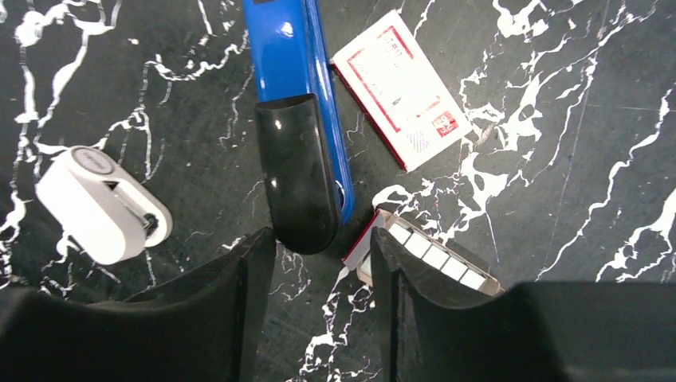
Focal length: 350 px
Query: camera to the blue stapler distance pls
A. 13 cm
B. 26 cm
Result: A. 13 cm
Query: How far is the red-and-white box at column 383, row 67 from where the picture was taken?
A. 16 cm
B. 30 cm
C. 56 cm
Result: A. 16 cm
Query: Measure longest side of the red-and-white box at column 383, row 67.
A. 7 cm
B. 2 cm
C. 1 cm
D. 3 cm
Result: A. 7 cm
